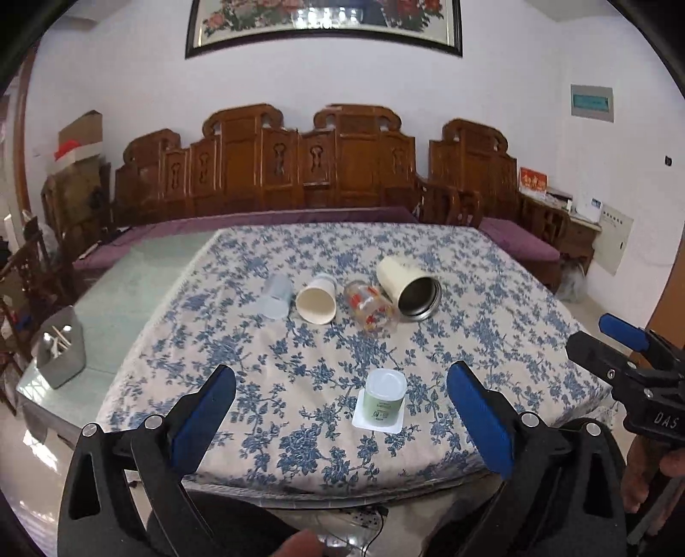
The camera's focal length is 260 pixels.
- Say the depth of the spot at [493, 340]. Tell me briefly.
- 432 mm or so.
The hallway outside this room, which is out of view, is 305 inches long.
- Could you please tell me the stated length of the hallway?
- 305 inches
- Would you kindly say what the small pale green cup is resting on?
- A white square piece on the tablecloth.
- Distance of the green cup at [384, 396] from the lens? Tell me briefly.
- About 273 mm.
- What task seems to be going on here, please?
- Possibly picking up or arranging cups.
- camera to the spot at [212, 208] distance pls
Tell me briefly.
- Roughly 1477 mm.
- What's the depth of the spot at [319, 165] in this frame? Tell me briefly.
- The depth is 1432 mm.
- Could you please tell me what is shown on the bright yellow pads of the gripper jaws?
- The pads are blue, not yellow.
